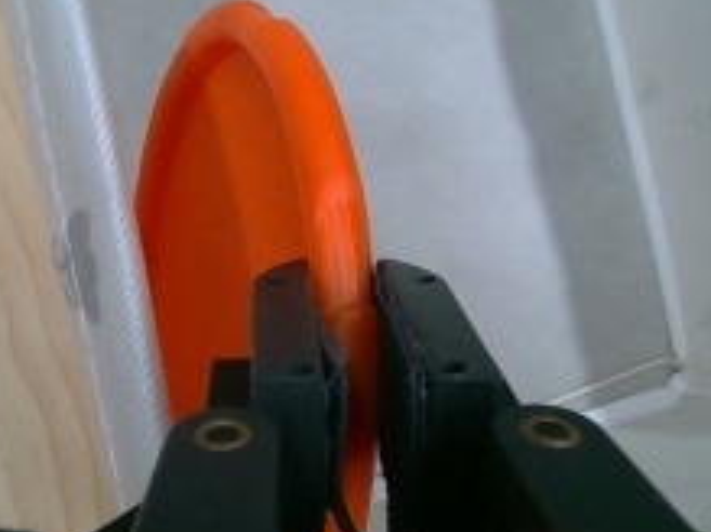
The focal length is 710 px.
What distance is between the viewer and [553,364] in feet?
1.126

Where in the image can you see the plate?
[248, 283]

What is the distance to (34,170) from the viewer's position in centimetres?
27.2

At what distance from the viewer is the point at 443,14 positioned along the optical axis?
13.20 inches

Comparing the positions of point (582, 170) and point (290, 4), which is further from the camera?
point (582, 170)

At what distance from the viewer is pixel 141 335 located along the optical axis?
0.261ft

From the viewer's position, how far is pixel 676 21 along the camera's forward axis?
0.332m

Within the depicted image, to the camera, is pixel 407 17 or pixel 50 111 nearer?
pixel 50 111

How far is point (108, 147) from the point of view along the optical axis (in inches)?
3.86

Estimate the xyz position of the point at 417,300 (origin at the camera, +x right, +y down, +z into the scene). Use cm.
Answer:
(0.8, 0.5, 9.6)

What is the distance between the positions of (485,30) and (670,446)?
0.207 meters

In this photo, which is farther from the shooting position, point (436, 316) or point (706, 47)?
point (706, 47)

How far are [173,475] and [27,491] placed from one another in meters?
0.240

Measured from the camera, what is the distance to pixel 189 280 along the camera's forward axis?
0.679ft

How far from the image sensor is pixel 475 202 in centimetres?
33.5

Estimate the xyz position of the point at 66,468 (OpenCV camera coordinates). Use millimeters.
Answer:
(-115, 81, 270)
